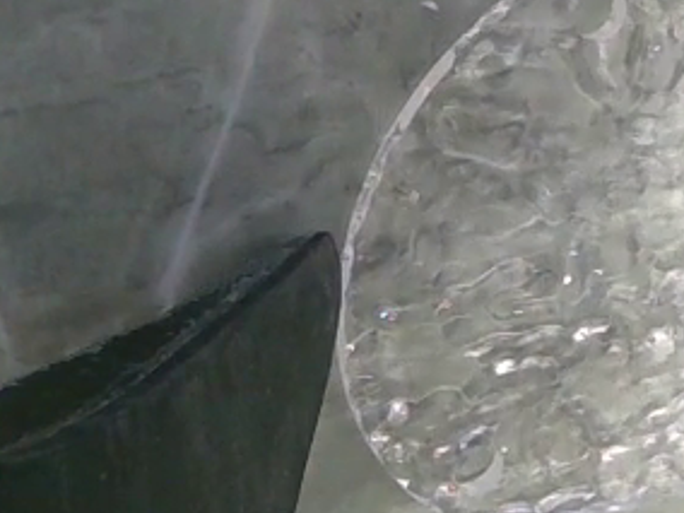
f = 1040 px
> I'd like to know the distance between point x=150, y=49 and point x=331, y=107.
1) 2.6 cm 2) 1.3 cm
1
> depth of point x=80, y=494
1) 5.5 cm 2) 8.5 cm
2
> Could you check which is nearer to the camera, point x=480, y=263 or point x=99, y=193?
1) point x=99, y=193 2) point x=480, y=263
1
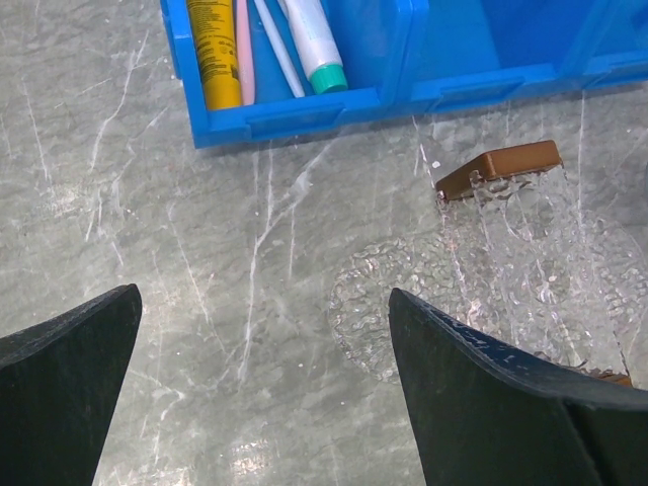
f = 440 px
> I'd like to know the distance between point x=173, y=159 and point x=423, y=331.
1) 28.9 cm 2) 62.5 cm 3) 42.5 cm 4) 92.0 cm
1
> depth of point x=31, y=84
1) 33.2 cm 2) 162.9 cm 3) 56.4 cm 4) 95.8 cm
1
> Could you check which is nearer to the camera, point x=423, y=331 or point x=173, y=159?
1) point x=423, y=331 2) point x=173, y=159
1
